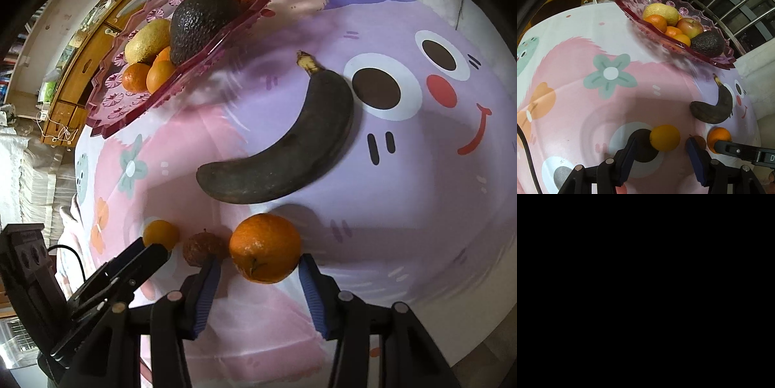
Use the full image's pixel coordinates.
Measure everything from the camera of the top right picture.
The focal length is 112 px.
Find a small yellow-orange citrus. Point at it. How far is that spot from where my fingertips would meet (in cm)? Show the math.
Where the fingertips would meet: at (661, 140), depth ≈ 13.1 cm
Small yellow-orange citrus: at (664, 138), depth ≈ 11.5 cm
Ahead = object depth - fingertip depth = 11.5 - 13.1 = -1.6 cm
Right of the fingertips ≈ 0.4 cm
Down from the fingertips ≈ -0.8 cm
Total distance = √(ahead² + right² + down²) = √((-1.6)² + 0.4² + (-0.8)²) = 1.8 cm
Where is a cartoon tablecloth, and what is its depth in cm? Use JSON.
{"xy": [577, 65], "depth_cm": 11.2}
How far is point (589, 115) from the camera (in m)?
0.109
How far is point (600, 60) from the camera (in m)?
0.130
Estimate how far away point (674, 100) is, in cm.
16.7
